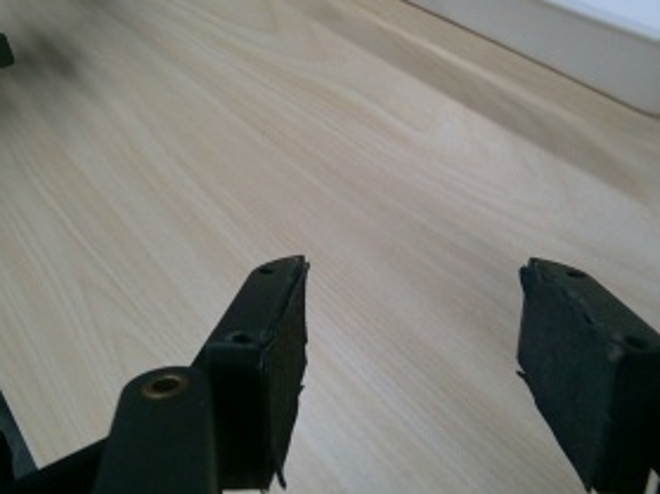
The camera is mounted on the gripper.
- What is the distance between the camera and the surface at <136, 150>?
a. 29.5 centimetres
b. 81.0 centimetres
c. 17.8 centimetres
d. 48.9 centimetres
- a. 29.5 centimetres
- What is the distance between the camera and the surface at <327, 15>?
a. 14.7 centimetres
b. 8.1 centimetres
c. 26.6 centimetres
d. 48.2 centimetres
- c. 26.6 centimetres
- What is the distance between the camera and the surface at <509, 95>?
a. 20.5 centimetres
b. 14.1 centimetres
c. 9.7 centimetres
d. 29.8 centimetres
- a. 20.5 centimetres
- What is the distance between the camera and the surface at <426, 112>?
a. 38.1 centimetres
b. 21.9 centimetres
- b. 21.9 centimetres
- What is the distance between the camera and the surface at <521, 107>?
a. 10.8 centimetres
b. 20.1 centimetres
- b. 20.1 centimetres
